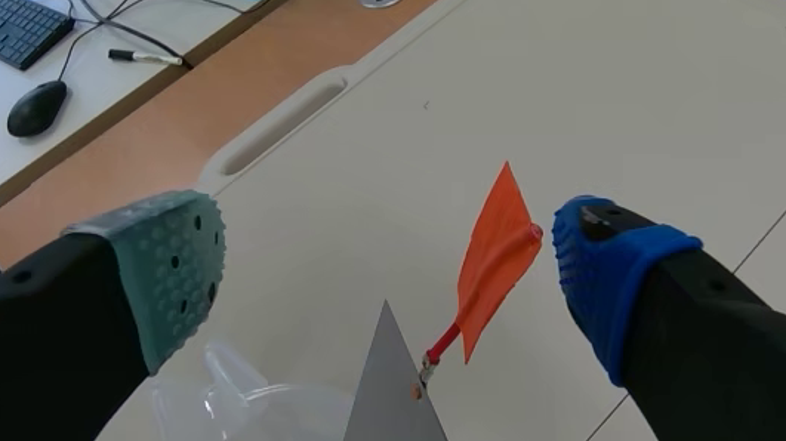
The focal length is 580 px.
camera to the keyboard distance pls 38.2 in
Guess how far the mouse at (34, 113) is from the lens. 31.0 in
